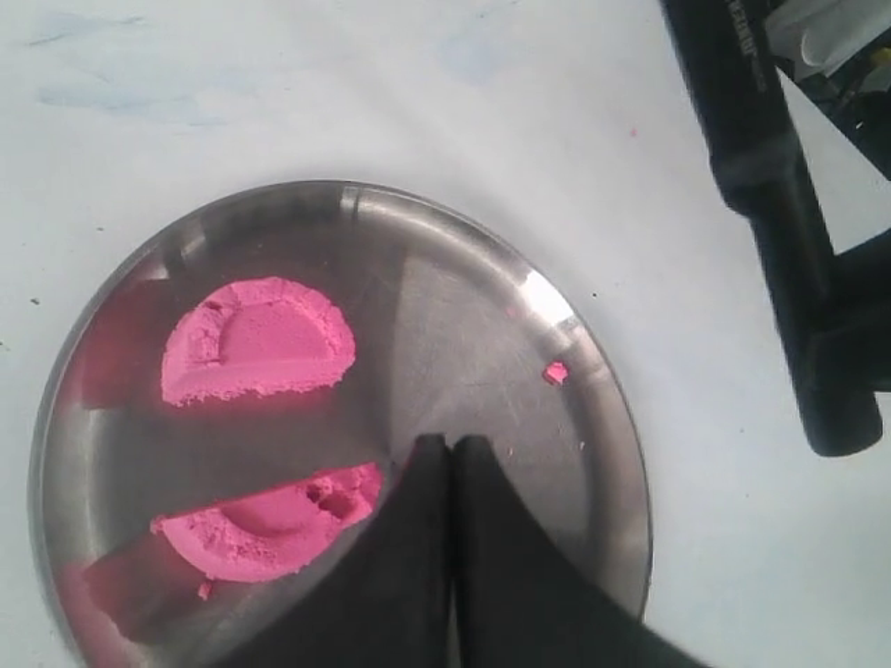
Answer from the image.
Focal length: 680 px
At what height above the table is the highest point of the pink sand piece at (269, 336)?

Its top is 3.3 cm up.

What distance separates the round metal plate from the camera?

It's about 34.2 cm away.

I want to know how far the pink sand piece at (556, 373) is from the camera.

It's 35.8 cm away.

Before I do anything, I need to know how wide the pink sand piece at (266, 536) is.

About 2.9 cm, judging by the image.

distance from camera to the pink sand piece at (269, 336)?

Close to 26.5 cm.

